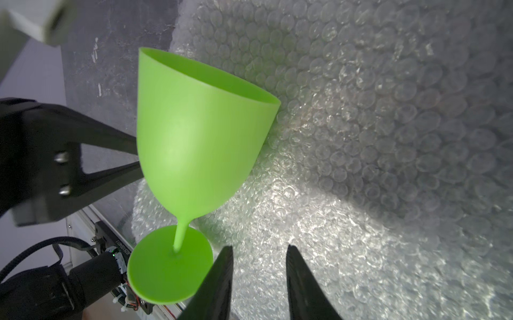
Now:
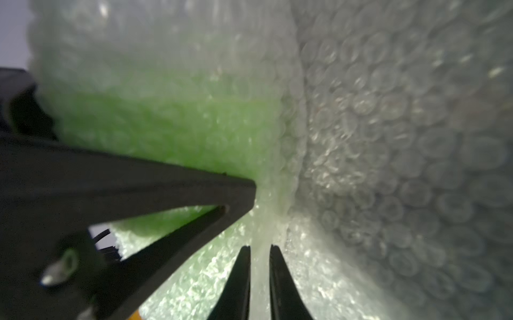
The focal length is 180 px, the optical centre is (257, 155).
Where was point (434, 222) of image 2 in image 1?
[416, 178]
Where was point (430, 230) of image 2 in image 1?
[413, 184]
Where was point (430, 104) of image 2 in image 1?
[415, 100]
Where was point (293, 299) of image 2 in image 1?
on the gripper
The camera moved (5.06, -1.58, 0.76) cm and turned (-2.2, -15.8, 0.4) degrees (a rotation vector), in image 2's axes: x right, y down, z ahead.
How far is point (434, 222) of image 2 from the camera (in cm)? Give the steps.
In image 1: (416, 178)
Lens distortion: small
With the camera's turn undone = (416, 178) rotated by (2.2, 15.8, -0.4) degrees = (536, 177)
Disparity in x = 536 - 434 = 102 px
Pixels from centre = 536 - 257 = 279 px
Depth = (focal length * move right - pixels from centre * move ahead) / disparity = (180 * 5.06 - 279 * 0.76) / 102 = (910.8 - 212.04) / 102 = 698.76 / 102 = 6.9 cm
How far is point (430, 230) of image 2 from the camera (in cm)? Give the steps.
In image 1: (413, 184)
Lens distortion: small
With the camera's turn undone = (413, 184) rotated by (2.2, 15.8, -0.4) degrees = (530, 185)
Disparity in x = 530 - 430 = 100 px
Pixels from centre = 530 - 257 = 273 px
Depth = (focal length * move right - pixels from centre * move ahead) / disparity = (180 * 5.06 - 273 * 0.76) / 100 = (910.8 - 207.48) / 100 = 703.32 / 100 = 7.0 cm
